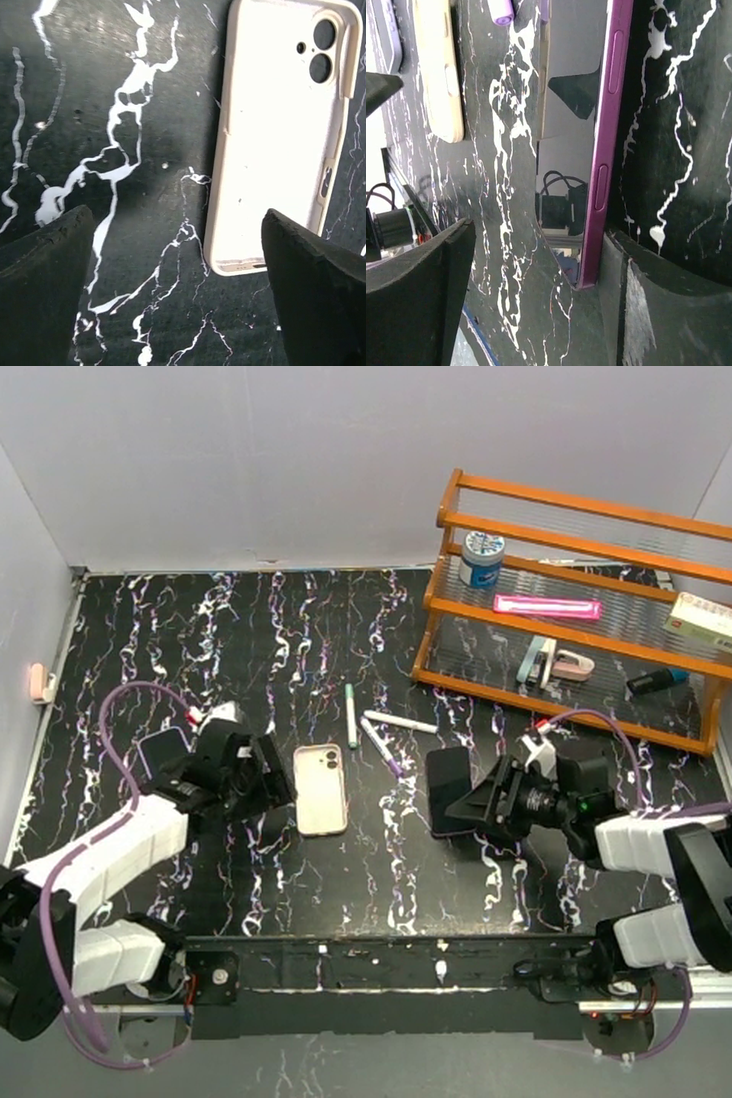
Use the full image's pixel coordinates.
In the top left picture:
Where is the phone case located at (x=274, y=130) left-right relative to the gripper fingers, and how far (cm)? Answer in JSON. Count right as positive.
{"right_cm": 5.3}
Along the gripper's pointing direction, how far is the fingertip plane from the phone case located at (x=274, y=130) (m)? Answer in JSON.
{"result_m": 0.059}
